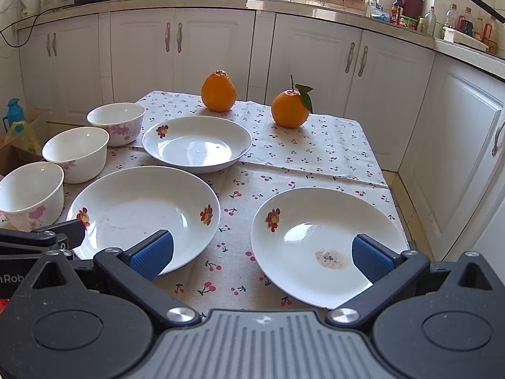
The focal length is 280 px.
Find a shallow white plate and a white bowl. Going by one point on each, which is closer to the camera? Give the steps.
Shallow white plate: pixel (191, 144), depth ≈ 48.9 cm
White bowl: pixel (66, 150), depth ≈ 36.9 cm
Depths: 36.9 < 48.9
Closer to the camera: white bowl
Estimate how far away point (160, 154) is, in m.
0.440
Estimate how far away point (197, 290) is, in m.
0.250
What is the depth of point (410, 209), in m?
1.191
